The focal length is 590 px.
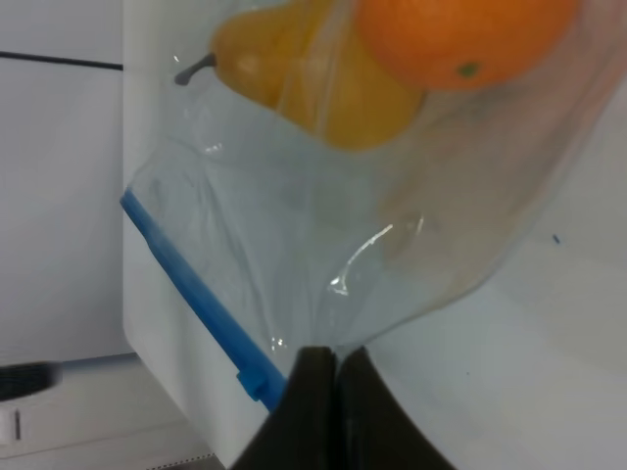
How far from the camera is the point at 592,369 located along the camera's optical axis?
198 mm

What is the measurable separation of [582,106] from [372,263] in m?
0.12

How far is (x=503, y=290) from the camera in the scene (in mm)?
227

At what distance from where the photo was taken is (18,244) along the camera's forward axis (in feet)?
2.33

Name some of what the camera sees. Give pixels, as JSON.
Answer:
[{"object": "yellow pear", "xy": [293, 70]}, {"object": "orange", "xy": [460, 40]}, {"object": "clear bag", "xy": [392, 235]}, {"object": "blue zipper strip", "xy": [195, 284]}]

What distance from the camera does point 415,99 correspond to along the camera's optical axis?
0.25m

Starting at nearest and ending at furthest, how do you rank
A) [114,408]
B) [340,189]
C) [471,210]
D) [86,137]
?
[471,210]
[340,189]
[86,137]
[114,408]

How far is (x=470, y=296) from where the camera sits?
0.24m

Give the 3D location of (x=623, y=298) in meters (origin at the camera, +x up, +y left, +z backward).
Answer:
(-0.019, -0.098, -0.188)

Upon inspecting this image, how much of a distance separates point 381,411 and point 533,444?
15.5 centimetres

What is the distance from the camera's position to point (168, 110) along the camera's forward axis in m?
0.57

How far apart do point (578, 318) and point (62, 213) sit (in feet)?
2.16

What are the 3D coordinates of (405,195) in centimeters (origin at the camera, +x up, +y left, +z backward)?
(2.0, -4.3, -26.9)

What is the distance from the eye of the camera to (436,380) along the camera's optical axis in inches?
10.27

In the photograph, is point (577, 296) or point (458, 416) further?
point (458, 416)

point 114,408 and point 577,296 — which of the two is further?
point 114,408

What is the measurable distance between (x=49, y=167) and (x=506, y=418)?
2.070ft

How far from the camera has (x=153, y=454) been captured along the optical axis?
3.424 feet
